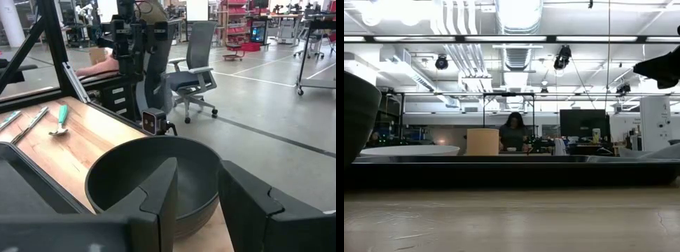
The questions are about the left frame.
The surface at (147, 150) lies at roughly 0.308 meters from the camera.
Of the pair the surface at (149, 25) and the surface at (19, 204), the one farther out is the surface at (149, 25).
In the real scene, the bowl at (118, 174) and the surface at (143, 39) are separated by 0.527 meters, point to point.
The distance between the lens and the surface at (26, 129) is 0.522 meters.
The bowl at (118, 174) is at a depth of 0.287 meters.
